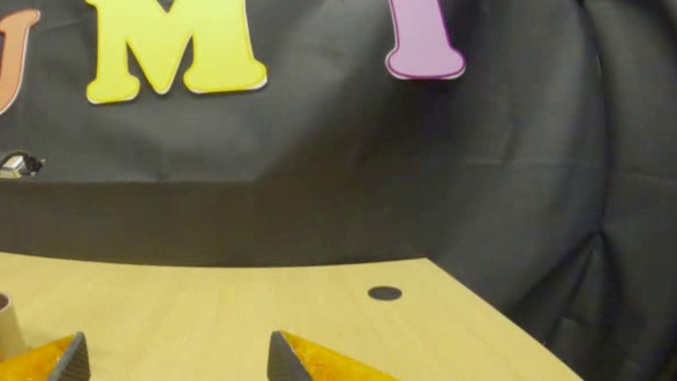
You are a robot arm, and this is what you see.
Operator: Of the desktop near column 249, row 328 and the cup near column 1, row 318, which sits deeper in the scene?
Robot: Probably the desktop.
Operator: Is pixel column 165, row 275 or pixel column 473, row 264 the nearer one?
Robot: I'd say pixel column 165, row 275.
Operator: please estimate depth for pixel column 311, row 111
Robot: Estimated at 61.1 centimetres.
